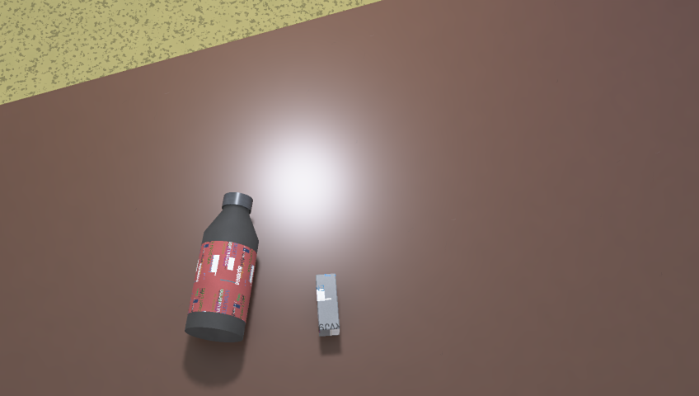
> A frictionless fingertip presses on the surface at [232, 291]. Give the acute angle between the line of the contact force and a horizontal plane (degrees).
60°
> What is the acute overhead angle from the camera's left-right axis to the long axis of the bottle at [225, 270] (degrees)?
84°
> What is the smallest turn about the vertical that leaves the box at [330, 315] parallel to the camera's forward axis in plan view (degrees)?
9°
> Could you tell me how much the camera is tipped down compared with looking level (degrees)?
66°
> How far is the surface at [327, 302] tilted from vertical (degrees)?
90°
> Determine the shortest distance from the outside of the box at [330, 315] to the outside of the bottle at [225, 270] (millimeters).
60mm
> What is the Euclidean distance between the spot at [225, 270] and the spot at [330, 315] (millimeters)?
109mm
